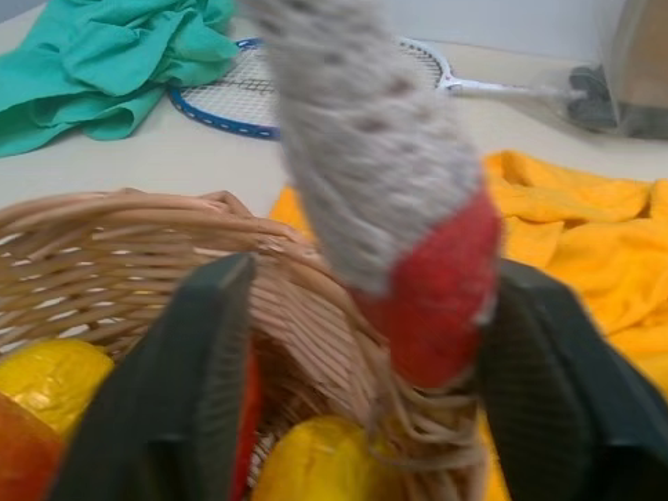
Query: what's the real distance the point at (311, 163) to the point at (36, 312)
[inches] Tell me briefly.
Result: Between the point at (311, 163) and the point at (36, 312), the distance is 6.4in.
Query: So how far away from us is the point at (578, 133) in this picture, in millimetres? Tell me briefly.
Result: Measured from the camera, the point at (578, 133) is 434mm away.
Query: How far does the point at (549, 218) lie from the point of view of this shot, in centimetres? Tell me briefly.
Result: The point at (549, 218) appears at a camera distance of 30.9cm.
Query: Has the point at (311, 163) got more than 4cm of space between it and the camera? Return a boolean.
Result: True
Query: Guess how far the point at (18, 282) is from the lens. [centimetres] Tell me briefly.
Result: Seen from the camera, the point at (18, 282) lies at a depth of 18.6cm.
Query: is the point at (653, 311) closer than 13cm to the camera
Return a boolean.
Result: False
